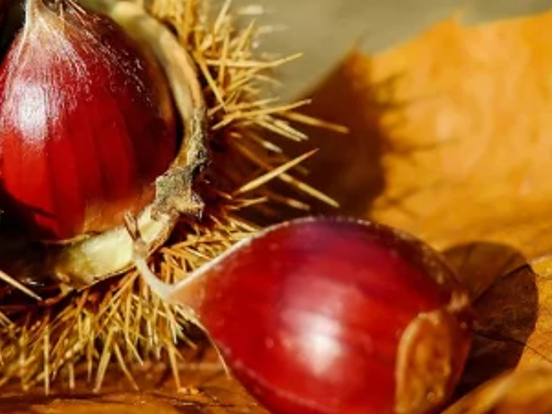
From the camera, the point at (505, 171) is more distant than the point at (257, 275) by 4.2 centimeters.
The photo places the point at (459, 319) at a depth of 18.6 centimeters.
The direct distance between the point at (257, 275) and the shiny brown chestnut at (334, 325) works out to 1.1 centimeters.
